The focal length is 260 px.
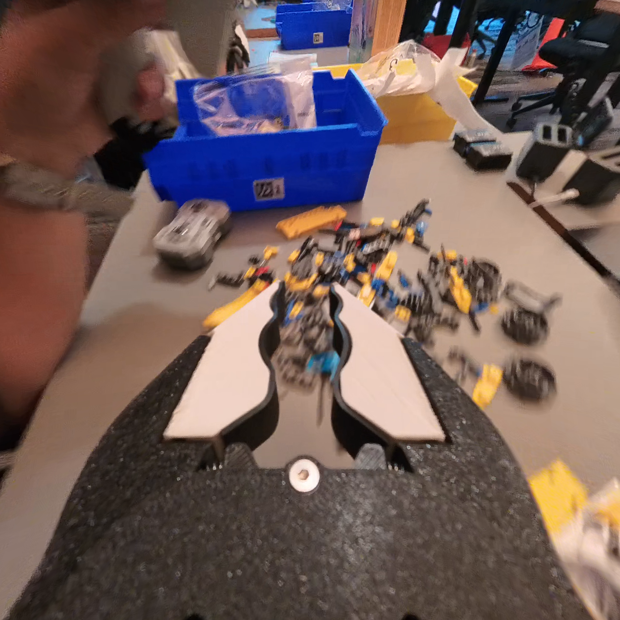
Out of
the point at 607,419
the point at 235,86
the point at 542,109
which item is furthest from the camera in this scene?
the point at 542,109

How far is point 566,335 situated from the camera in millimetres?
254

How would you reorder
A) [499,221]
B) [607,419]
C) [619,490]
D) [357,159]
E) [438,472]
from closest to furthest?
[438,472], [619,490], [607,419], [357,159], [499,221]

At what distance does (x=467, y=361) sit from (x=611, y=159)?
1.245 feet

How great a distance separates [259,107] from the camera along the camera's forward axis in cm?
42.2

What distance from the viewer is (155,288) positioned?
30.1cm

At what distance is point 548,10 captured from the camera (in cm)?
150.2

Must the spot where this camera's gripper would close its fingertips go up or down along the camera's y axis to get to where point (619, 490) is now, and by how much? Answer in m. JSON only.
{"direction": "down", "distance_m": 0.142}

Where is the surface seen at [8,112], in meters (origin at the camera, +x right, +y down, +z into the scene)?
(-0.184, -0.120, 0.159)

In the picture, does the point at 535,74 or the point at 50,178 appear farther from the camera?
the point at 535,74

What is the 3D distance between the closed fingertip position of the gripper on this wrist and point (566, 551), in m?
0.237

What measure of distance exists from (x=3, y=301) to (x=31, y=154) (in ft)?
0.368

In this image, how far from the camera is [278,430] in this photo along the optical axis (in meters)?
0.213

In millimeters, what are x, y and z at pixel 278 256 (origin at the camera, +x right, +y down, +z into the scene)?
(-39, -67, 326)

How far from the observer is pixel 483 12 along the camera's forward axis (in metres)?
2.227

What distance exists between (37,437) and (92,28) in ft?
0.944

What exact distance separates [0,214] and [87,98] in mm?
101

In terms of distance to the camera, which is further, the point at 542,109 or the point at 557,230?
the point at 542,109

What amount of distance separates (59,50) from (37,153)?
6.9 cm

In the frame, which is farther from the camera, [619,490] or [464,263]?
[464,263]

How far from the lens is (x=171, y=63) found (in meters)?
0.484

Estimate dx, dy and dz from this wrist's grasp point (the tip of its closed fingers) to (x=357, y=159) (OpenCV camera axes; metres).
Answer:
(0.061, -0.177, 0.177)

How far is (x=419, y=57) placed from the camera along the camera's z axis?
16.87 inches

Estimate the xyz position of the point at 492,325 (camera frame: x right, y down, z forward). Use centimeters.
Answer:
(18.5, 1.6, 26.4)

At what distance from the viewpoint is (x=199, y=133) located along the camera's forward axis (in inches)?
17.34

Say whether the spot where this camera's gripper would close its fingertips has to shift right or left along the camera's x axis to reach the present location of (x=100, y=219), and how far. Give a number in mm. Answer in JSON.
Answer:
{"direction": "left", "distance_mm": 288}

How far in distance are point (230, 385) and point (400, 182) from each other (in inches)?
17.30
